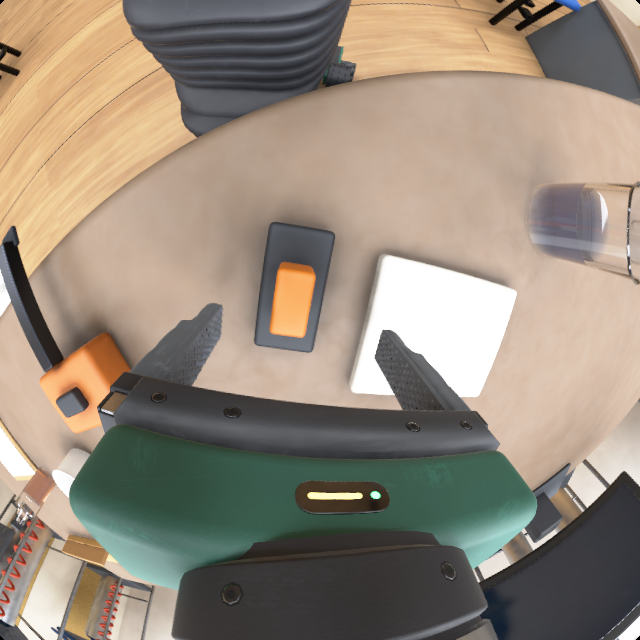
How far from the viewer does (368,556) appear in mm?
27

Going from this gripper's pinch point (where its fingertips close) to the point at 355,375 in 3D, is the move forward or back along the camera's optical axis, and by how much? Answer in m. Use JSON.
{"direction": "forward", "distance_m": 0.058}

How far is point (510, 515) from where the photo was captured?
40mm

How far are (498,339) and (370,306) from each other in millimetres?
152

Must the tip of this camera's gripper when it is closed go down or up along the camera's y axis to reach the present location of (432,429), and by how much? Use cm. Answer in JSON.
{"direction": "down", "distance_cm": 2.3}

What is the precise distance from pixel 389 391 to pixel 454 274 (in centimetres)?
12.5

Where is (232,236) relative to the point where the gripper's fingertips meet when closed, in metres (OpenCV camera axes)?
(-0.059, -0.077, 0.022)

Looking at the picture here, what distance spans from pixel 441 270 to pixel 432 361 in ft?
0.287

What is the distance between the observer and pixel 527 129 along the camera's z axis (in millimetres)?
186

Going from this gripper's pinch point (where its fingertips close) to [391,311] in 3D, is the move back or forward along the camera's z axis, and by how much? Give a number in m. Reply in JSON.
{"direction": "forward", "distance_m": 0.038}

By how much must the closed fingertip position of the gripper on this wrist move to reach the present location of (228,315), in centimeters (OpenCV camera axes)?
(-6.8, -1.3, 4.4)

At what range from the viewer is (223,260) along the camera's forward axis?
21.3 cm

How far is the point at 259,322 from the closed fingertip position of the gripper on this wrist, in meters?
0.043

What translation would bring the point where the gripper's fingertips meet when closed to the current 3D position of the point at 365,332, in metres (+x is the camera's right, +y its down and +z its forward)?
(0.052, 0.002, 0.046)

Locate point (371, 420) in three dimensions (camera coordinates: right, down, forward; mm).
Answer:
(15, 28, 72)

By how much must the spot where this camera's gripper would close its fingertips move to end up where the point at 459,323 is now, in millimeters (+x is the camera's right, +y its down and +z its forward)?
(144, -6, 48)

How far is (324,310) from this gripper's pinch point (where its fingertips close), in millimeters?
56

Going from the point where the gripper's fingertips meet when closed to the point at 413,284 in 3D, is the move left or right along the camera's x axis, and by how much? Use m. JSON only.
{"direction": "right", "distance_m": 0.091}

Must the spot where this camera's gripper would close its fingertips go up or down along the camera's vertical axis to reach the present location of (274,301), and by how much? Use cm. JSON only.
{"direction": "up", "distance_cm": 2.1}

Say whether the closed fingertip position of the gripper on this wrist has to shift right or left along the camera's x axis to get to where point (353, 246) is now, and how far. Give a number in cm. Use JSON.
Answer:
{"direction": "right", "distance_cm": 4.1}
